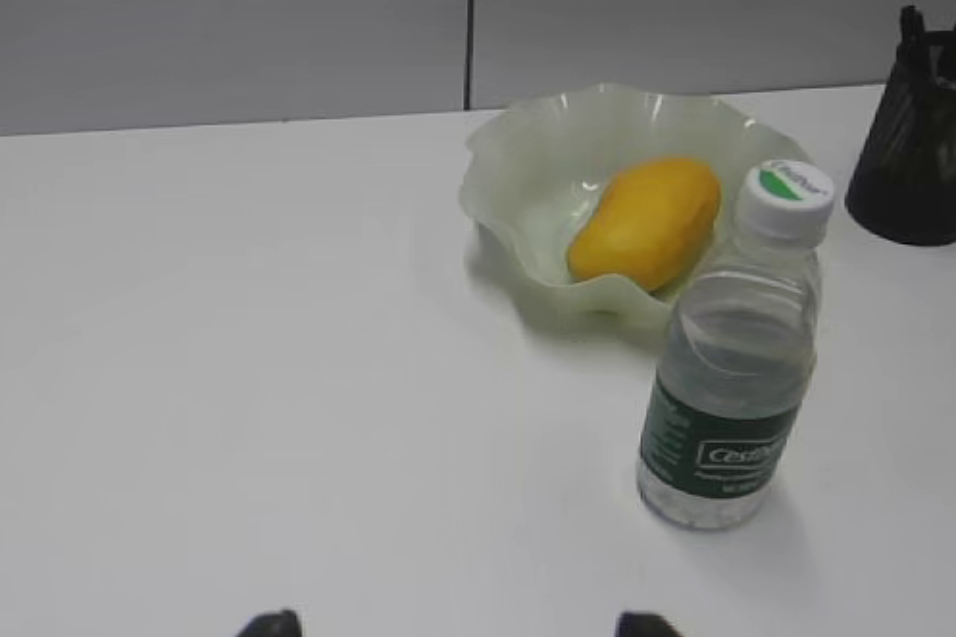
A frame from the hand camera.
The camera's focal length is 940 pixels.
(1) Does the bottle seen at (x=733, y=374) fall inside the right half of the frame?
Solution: yes
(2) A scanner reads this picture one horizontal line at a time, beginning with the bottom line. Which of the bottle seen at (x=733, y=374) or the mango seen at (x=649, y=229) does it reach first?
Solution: the bottle
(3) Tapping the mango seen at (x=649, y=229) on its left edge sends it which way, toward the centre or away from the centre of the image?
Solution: away from the centre
